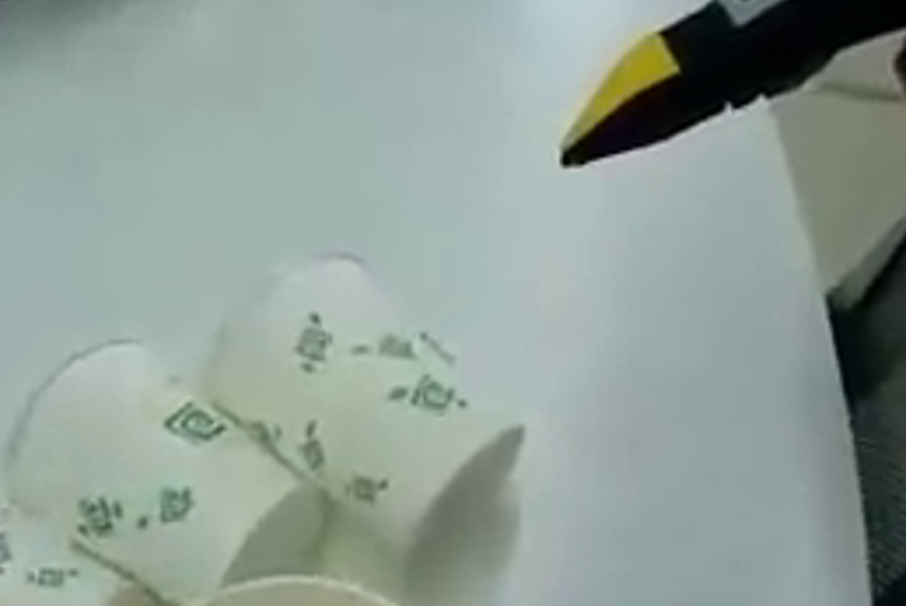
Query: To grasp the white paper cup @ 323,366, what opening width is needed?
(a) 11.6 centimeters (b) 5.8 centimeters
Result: b
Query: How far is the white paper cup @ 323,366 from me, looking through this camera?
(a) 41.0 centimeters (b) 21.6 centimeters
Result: b
